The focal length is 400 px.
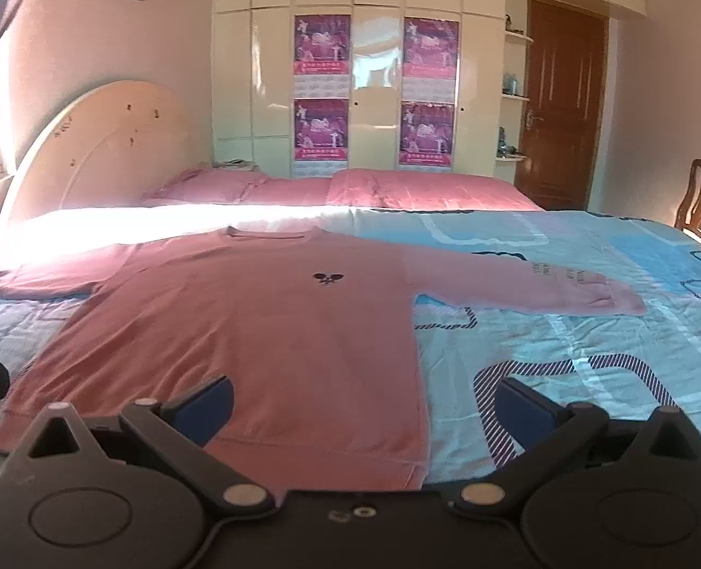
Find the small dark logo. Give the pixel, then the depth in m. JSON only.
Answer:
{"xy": [329, 278], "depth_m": 0.639}

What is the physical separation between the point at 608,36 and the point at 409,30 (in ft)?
6.893

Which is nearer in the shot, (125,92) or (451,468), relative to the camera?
(451,468)

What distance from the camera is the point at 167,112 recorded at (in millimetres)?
1936

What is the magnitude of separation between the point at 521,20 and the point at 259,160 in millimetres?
2543

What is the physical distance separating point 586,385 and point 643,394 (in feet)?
0.267

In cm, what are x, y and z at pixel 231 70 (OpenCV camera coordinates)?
(-89.7, -157.9, 259.0)

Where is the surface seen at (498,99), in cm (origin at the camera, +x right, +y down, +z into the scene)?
(111.2, -141.7, 269.6)

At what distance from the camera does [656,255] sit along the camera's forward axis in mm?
706

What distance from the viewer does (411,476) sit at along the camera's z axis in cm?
31.3

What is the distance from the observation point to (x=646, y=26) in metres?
2.228

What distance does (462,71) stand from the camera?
2.604 m

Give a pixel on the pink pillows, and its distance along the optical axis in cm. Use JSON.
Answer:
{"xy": [353, 186], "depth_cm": 199.2}

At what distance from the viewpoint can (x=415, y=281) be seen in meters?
0.629

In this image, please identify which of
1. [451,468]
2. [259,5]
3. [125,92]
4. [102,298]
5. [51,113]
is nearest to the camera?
[451,468]

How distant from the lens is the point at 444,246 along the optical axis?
0.754m

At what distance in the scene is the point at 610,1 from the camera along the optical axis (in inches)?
85.98

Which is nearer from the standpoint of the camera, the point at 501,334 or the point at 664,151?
the point at 501,334

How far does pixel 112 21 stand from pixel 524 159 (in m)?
3.289
